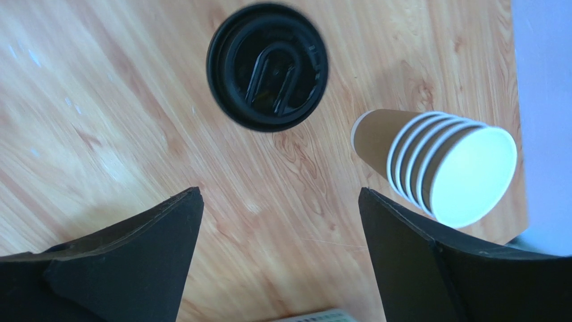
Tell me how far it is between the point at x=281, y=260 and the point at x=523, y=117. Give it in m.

approximately 0.417 metres

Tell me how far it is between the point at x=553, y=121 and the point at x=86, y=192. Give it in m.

approximately 0.582 metres

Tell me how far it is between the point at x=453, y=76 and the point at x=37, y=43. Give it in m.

approximately 0.442 metres

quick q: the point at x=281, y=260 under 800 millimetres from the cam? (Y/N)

Y

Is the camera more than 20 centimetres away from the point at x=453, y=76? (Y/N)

Y

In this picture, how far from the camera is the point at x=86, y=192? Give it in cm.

approximately 27.6 centimetres

